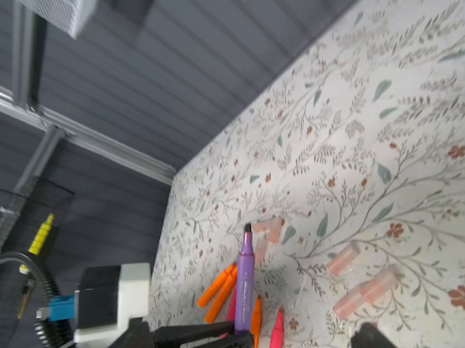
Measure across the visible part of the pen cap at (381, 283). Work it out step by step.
True size ≈ 3.9 cm
Edges: (364, 298), (395, 271)
Size in the image = √((395 - 364)² + (298 - 271)²) = 41 px
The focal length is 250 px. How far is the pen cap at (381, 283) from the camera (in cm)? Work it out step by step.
Distance = focal length · true size / size in the image = 250 · 3.9 / 41 = 23.8 cm
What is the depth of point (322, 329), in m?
0.279
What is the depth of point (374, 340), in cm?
8.3
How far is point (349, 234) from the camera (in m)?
0.292
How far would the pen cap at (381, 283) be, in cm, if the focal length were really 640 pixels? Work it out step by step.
Distance = focal length · true size / size in the image = 640 · 3.9 / 41 = 60.9 cm
